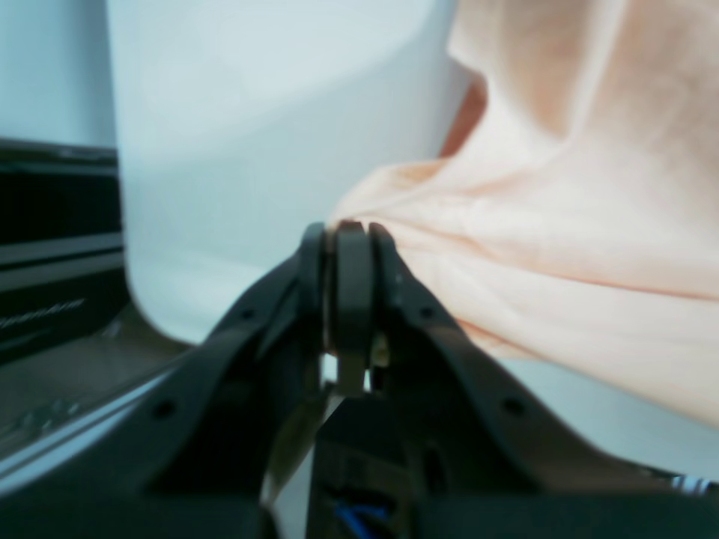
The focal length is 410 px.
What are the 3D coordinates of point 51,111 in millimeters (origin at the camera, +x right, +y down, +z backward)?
(-326, -167, -415)

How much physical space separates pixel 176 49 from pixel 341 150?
5.14 inches

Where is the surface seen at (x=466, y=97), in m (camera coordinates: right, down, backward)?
(0.051, -0.082, -0.198)

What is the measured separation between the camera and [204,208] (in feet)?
0.88

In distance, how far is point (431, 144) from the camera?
0.21 metres

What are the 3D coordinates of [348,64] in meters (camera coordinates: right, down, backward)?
(-0.006, -0.108, -0.215)

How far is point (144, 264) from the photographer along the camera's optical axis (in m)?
0.30

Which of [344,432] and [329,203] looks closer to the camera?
[329,203]

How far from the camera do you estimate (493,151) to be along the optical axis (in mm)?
172

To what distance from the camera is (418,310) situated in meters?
0.09

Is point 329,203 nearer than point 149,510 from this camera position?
No

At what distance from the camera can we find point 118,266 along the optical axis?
42.22 inches

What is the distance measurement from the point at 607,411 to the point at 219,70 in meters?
0.29

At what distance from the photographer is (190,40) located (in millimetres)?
247

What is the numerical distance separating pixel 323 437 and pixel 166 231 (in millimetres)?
436

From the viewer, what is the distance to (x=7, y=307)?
89.6 centimetres

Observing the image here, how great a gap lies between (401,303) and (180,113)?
239mm

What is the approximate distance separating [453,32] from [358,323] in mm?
168

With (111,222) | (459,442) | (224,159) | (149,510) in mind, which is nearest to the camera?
(149,510)

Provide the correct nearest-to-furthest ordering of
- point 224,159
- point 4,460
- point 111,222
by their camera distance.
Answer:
1. point 224,159
2. point 4,460
3. point 111,222

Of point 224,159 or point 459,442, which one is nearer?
point 459,442

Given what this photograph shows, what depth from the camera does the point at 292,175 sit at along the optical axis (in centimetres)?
24.0

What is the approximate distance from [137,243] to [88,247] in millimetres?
903
